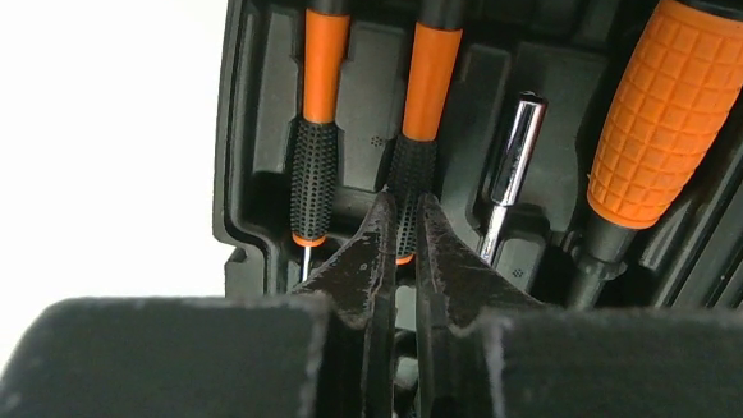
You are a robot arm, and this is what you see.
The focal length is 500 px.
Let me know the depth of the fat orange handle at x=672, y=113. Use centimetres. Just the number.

12.1

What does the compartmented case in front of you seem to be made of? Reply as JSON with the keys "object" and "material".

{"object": "compartmented case", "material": "plastic"}

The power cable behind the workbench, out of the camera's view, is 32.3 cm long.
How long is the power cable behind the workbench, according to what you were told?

The power cable behind the workbench is 32.3 cm long.

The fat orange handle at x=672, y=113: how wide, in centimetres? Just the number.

2.7

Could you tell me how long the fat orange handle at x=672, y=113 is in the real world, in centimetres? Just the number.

6.1

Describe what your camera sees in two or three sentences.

A dark moulded tool case lies on a white surface, holding two slim orange and black screwdrivers, a shiny metal shaft and a thicker tool with a textured orange grip. Your two dark gripper fingers reach in from the bottom edge, with their tips over the grip of one of the slim screwdrivers.

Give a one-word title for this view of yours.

Tools

